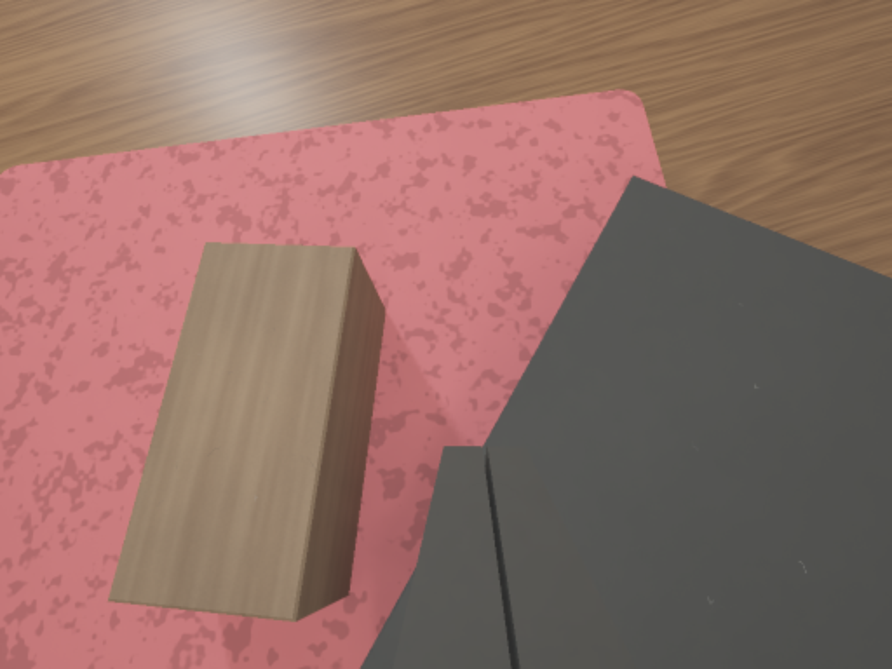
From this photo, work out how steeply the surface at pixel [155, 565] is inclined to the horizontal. 0 deg.
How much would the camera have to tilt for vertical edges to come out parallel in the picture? 69 deg.
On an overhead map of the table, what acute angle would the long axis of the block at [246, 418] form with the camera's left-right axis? 85 deg.
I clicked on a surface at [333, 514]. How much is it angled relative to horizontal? 90 deg.
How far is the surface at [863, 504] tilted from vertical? 90 deg.
